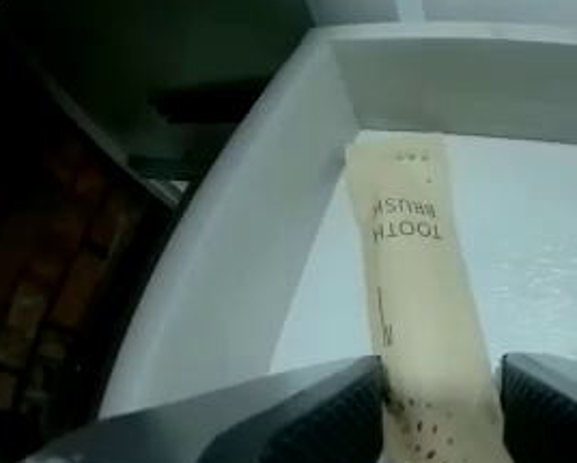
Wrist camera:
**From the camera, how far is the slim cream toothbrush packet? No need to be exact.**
~12 centimeters

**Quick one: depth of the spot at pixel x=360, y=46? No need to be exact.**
~13 centimeters

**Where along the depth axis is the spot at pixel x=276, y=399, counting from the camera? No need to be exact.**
~9 centimeters

